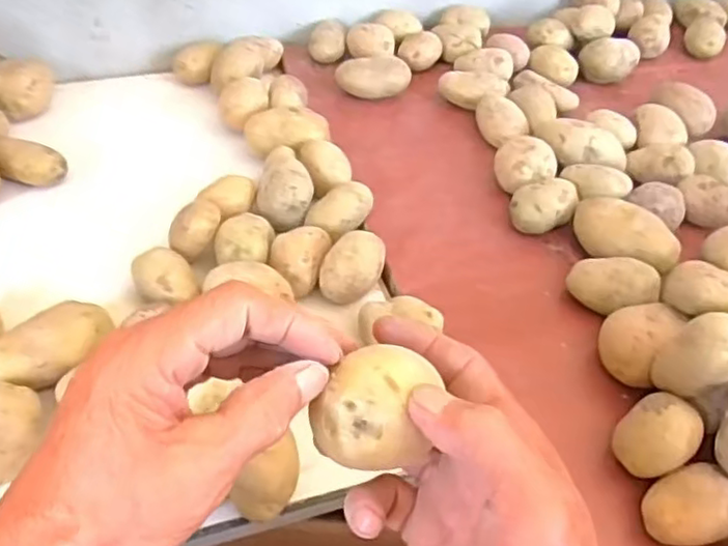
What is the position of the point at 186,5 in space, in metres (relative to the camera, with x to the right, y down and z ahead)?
(-0.205, -0.309, 0.781)

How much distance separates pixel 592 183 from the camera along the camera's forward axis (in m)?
0.654

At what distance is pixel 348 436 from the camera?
277 millimetres

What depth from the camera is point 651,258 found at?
1.964 feet

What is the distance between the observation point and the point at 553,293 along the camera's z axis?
611mm

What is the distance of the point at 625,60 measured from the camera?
83.8 centimetres

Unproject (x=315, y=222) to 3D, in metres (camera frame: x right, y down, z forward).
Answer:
(-0.044, -0.046, 0.621)

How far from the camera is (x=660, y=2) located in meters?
0.960

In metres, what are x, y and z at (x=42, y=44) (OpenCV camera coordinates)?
(-0.363, -0.258, 0.760)

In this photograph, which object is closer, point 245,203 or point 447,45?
point 245,203

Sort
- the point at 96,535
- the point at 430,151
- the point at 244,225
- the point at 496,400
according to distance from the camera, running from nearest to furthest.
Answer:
the point at 96,535 → the point at 496,400 → the point at 244,225 → the point at 430,151

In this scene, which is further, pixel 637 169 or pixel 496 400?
pixel 637 169

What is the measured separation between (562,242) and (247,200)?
30.1 centimetres

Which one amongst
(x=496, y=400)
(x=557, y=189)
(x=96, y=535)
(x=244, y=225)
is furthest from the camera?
(x=557, y=189)

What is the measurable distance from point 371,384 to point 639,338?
31.5 centimetres

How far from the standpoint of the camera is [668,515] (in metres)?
0.441

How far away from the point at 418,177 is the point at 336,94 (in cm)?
17.3

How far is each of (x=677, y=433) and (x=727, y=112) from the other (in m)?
0.475

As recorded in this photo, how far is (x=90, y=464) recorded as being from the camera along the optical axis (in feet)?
0.752

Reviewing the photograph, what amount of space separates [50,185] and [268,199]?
229 millimetres

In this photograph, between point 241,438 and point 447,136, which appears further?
point 447,136

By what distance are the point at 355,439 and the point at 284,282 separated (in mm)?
289

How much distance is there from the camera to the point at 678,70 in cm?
90.4
